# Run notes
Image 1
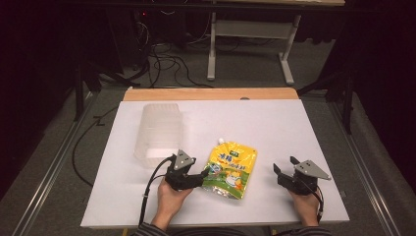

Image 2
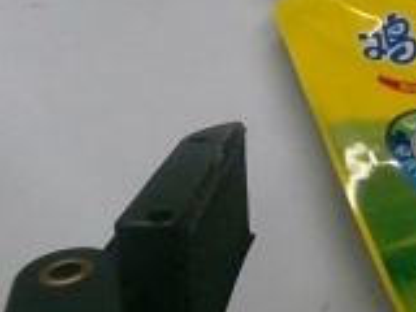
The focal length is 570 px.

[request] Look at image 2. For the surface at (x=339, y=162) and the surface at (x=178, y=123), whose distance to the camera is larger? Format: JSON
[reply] {"value": "surface at (x=178, y=123)"}
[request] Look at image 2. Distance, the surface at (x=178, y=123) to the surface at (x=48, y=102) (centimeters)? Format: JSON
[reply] {"value_cm": 4}
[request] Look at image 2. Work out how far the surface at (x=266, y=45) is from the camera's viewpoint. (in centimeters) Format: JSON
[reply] {"value_cm": 21}
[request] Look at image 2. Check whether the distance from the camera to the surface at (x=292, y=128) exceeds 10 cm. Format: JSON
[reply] {"value": true}
